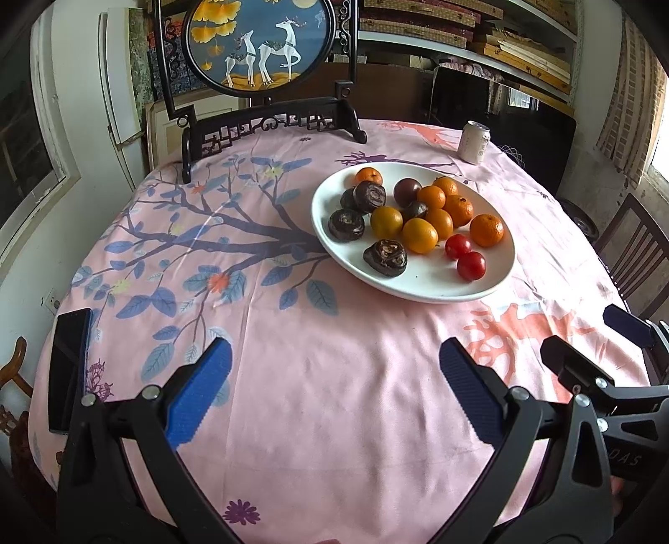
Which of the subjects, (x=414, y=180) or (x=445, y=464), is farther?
(x=414, y=180)

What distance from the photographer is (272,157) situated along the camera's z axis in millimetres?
449

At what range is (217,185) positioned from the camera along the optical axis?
39.1 cm

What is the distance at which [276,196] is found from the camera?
1.185ft

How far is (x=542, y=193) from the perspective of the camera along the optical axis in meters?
0.407

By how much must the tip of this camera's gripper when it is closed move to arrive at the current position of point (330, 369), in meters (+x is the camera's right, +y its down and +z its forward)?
(-0.003, 0.050, 0.068)

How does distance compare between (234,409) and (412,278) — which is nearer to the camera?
(234,409)

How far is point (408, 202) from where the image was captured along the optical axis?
1.045 feet

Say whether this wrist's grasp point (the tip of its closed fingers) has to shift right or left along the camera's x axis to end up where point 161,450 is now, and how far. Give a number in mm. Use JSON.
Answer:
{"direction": "left", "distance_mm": 44}

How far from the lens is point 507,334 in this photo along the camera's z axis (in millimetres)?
215

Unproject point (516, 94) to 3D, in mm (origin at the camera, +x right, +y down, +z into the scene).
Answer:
(1868, -1754, 1695)

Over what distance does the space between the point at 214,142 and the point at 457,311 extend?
528 millimetres

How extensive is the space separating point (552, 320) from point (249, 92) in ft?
2.033

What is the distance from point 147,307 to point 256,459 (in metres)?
0.197

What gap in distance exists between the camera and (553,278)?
0.859 feet

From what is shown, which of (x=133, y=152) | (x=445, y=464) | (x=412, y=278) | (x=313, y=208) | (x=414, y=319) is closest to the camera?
(x=445, y=464)

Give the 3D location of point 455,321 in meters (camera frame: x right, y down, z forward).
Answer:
(0.119, 0.055, 0.230)

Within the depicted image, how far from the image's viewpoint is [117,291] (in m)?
0.237

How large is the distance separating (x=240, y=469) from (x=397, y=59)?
4.819 ft

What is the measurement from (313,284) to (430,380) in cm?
14.4

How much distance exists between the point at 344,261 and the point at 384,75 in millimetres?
1142

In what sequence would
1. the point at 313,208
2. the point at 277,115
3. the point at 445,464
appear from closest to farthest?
the point at 445,464
the point at 313,208
the point at 277,115

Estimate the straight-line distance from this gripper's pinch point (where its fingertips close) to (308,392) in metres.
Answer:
0.087

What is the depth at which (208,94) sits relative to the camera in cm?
95.1

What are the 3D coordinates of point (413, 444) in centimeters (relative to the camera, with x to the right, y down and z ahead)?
(6.0, 13.6, 15.4)

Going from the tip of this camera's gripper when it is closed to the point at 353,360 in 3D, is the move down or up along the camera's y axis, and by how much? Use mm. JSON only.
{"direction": "down", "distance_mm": 45}

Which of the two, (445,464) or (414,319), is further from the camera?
(414,319)
